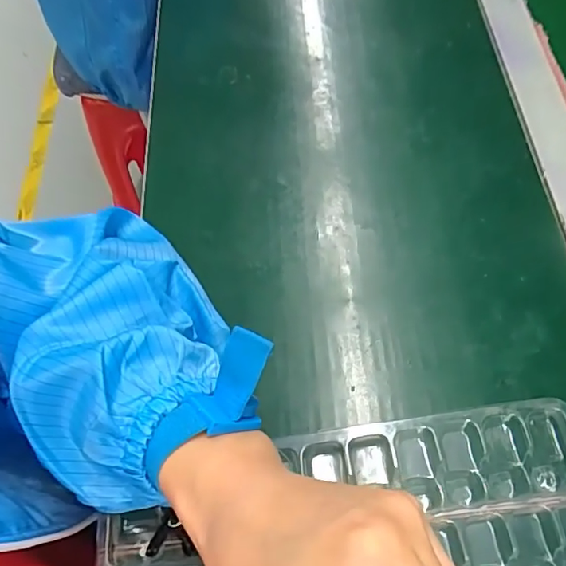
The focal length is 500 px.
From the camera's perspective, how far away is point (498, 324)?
30.8 centimetres

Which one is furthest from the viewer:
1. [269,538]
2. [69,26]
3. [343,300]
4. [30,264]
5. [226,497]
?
[69,26]

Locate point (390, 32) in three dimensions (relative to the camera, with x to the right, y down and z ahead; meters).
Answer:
(0.099, -0.219, 0.470)

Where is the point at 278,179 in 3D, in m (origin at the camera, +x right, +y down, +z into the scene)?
(-0.001, -0.074, 0.388)

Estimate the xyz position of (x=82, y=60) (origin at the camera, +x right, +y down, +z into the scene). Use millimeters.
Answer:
(-284, -314, 824)

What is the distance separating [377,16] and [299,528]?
46.3 centimetres

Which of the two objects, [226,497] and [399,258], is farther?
[399,258]

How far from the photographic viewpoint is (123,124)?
3.187 ft

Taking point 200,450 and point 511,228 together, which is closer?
point 200,450

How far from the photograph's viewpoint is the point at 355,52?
0.469 metres

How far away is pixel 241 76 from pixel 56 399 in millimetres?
324

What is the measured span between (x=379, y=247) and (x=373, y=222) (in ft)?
0.067

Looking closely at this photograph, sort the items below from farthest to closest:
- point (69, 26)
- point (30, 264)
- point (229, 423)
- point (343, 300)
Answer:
point (69, 26) → point (343, 300) → point (30, 264) → point (229, 423)

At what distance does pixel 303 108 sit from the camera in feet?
1.401

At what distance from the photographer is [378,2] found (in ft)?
1.607

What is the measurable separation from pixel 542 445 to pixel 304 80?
1.120ft

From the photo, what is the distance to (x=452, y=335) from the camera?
30.8cm

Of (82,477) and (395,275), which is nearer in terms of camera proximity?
(82,477)

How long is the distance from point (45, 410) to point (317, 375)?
147 mm

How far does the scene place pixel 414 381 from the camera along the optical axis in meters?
0.293

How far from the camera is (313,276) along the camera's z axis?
0.342 meters

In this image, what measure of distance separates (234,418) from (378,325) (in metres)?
0.133

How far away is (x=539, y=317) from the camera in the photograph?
30.8 centimetres
